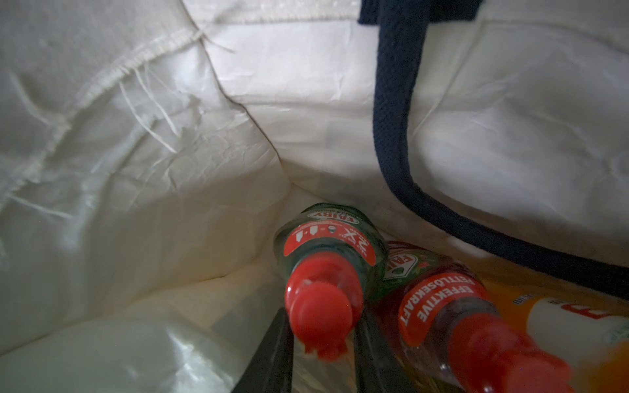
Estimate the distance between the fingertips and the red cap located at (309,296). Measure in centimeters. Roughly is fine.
Roughly 3 centimeters.

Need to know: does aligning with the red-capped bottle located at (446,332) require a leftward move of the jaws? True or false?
False.

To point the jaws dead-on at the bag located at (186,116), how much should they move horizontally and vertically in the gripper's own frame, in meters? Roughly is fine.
Left by 0.05 meters, up by 0.07 meters.

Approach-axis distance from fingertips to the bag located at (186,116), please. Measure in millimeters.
Roughly 27 millimeters.

